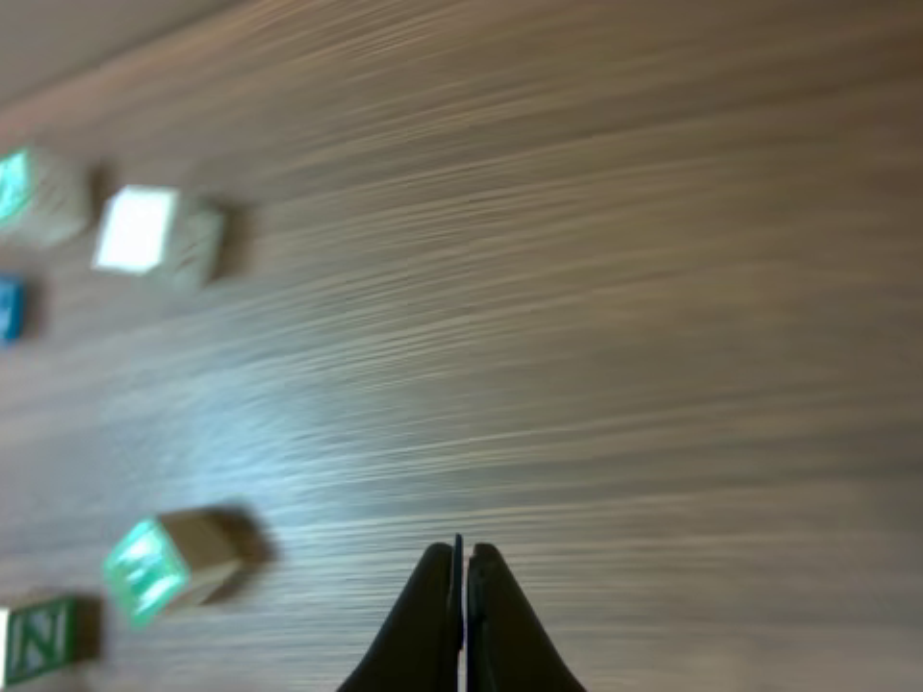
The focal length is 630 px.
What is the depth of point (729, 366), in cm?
19.8
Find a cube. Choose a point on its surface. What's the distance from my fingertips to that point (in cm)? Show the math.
Where the fingertips would meet: pixel (462, 573), depth: about 9.5 cm
Cube: pixel (172, 564), depth: about 21.8 cm
Forward = object depth - fingertip depth = 21.8 - 9.5 = 12.3 cm
Right of the fingertips: about -10.2 cm
Down from the fingertips: about 4.2 cm
Distance = sqrt(forward^2 + right^2 + down^2) = sqrt(12.3^2 + (-10.2)^2 + 4.2^2) = 16.5 cm
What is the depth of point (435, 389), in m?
0.228
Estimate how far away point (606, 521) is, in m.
0.204
